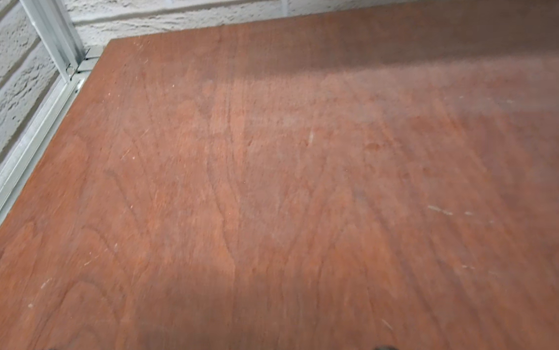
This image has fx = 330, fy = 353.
pixel x=168, y=119 distance from viewpoint: 28.3 centimeters.
larger camera distance pixel x=125, y=189 or pixel x=557, y=17: Pixel x=557, y=17.
camera depth of pixel x=16, y=211: 23.3 centimeters.
measured depth of pixel x=120, y=347: 16.4 centimeters.
camera depth of pixel x=402, y=188: 22.4 centimeters.
pixel x=450, y=90 camera depth: 28.3 centimeters.
3D distance between pixel x=450, y=90 and pixel x=557, y=17: 15.0 centimeters.
